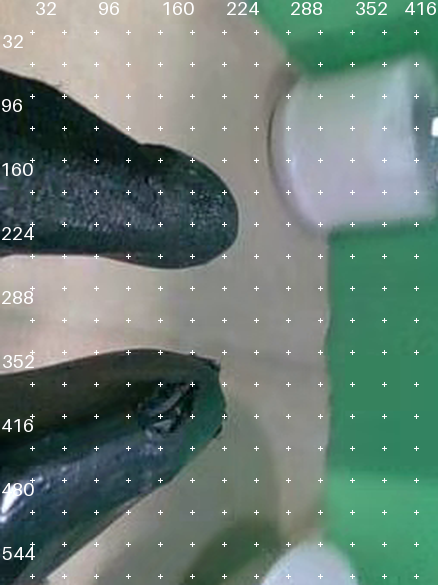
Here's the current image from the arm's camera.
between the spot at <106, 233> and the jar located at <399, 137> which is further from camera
The farther one is the jar located at <399, 137>.
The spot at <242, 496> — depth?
Looks like 41.9 cm.
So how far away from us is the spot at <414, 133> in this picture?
Maybe 41.7 cm.
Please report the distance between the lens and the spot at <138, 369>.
It's 9.0 cm away.
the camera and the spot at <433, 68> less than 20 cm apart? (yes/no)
No
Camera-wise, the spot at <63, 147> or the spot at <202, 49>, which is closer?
The spot at <63, 147> is nearer.
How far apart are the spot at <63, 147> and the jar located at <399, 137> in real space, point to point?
I get 38.5 cm.
